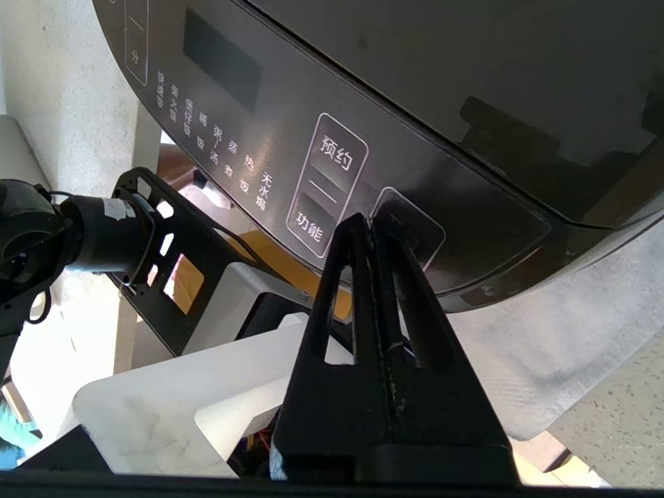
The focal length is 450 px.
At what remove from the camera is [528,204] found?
0.335ft

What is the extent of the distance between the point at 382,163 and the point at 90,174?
27.84 inches

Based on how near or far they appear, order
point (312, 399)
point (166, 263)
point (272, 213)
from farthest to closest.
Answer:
point (166, 263) → point (272, 213) → point (312, 399)

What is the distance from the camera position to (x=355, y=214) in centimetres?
13.1

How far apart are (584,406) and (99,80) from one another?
651 mm

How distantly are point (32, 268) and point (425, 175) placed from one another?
46.0 cm

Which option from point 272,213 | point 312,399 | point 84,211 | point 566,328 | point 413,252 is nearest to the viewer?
point 312,399

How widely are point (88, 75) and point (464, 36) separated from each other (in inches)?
25.72

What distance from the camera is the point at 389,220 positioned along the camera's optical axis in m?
0.124

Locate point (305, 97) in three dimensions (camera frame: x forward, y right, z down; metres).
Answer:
(0.129, -0.008, -0.044)

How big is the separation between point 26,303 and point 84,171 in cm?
32.3

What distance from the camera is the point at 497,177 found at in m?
0.102

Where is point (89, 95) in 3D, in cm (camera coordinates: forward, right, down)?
(62.2, -34.1, -21.6)

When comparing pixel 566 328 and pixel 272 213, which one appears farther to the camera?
pixel 566 328

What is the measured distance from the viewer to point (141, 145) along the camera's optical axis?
23.55 inches

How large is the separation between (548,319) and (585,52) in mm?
268

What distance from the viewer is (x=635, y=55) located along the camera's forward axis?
77mm

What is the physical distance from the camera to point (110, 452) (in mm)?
210

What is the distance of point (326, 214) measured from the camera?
140 mm

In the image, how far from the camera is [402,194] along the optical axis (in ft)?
0.389

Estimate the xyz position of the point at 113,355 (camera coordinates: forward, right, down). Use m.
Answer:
(0.818, -0.404, 0.197)

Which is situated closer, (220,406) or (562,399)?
(220,406)

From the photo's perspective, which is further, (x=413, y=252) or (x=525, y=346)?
(x=525, y=346)
